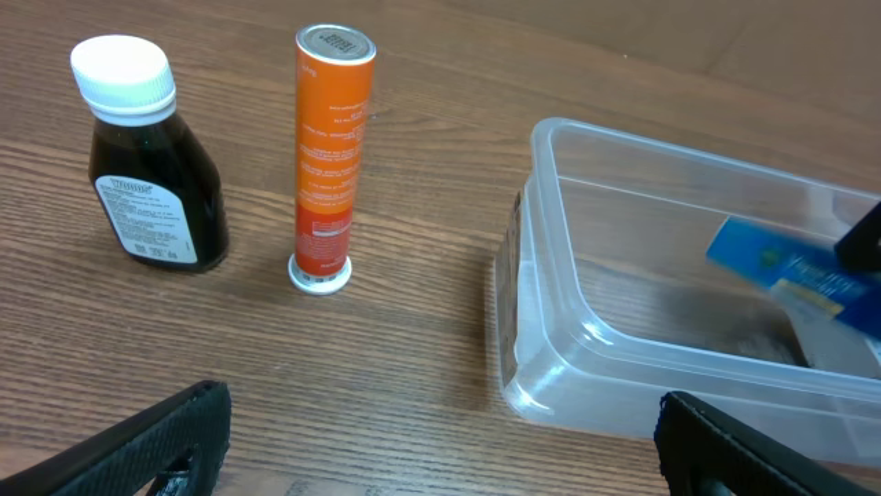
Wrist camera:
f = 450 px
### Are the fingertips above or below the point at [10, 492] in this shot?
In the shot, the fingertips are above the point at [10, 492].

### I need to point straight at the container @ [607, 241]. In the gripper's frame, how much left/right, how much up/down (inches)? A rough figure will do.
Move the gripper 4 in right and 2 in down.

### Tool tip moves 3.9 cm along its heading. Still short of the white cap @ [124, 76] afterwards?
yes

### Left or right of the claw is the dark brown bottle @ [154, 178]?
From what I can see, left.

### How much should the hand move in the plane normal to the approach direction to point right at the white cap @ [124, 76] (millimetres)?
You'd move 111 mm left and 58 mm up.

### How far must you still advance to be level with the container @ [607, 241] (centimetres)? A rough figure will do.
Something like 19 cm.

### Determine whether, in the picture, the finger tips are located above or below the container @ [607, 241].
The finger tips appear below the container @ [607, 241] in the picture.

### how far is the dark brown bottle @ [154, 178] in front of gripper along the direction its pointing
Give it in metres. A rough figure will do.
Approximately 0.11 m.

